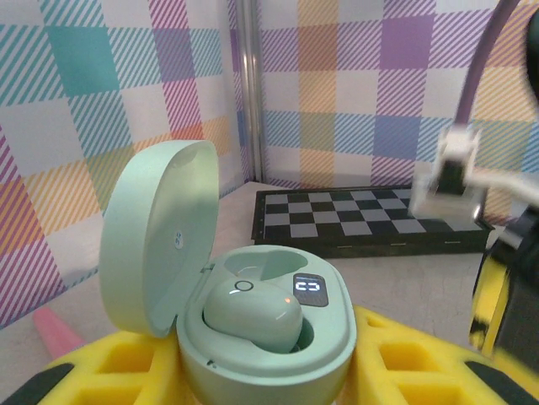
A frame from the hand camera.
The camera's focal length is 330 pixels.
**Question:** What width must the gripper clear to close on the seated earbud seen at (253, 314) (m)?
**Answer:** 0.013 meters

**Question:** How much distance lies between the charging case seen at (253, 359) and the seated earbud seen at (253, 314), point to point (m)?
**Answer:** 0.009 meters

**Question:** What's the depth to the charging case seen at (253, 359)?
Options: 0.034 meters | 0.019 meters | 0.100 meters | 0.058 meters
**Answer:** 0.058 meters

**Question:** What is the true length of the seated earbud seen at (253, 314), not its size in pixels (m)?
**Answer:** 0.021 meters

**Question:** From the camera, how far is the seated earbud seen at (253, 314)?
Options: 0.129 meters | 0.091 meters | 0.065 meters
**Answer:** 0.065 meters

